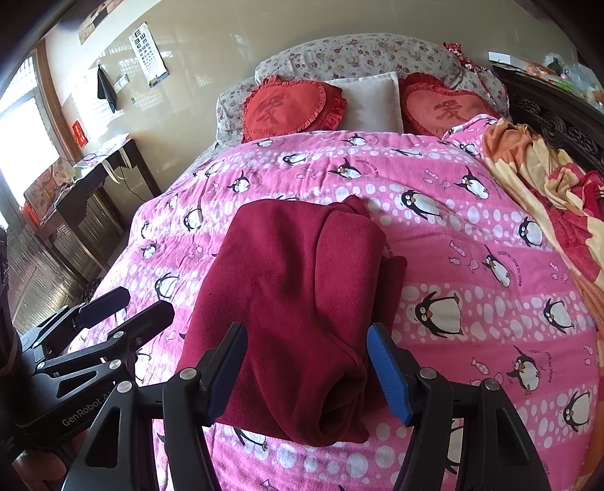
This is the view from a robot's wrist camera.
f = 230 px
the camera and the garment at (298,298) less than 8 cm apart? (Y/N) N
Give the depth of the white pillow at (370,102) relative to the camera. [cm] 62.2 cm
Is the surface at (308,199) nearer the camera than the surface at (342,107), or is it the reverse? the surface at (308,199)
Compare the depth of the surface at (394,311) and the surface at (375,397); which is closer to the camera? the surface at (375,397)
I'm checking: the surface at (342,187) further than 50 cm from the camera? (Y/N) N
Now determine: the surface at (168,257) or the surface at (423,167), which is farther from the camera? the surface at (168,257)
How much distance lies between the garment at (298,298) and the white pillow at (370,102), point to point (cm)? 76.3 cm
